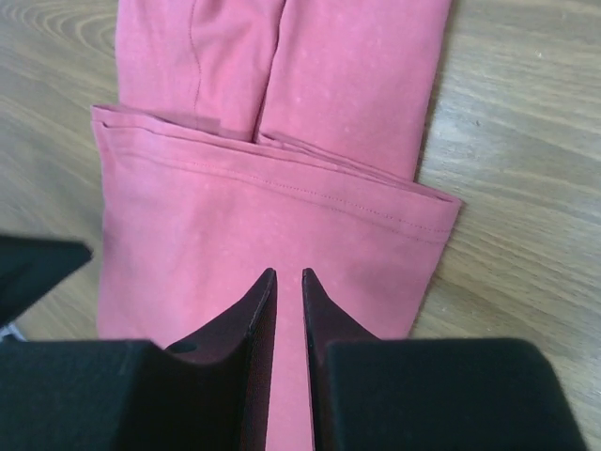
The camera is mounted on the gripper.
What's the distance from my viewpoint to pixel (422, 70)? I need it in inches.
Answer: Roughly 7 in from the viewpoint.
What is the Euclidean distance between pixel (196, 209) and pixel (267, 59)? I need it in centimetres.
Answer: Somewhere around 11 cm.
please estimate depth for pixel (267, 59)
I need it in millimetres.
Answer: Roughly 215 mm.
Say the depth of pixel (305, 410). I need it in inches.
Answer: 9 in.
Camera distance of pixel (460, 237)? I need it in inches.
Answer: The depth is 7 in.
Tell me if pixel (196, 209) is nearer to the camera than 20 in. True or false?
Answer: true
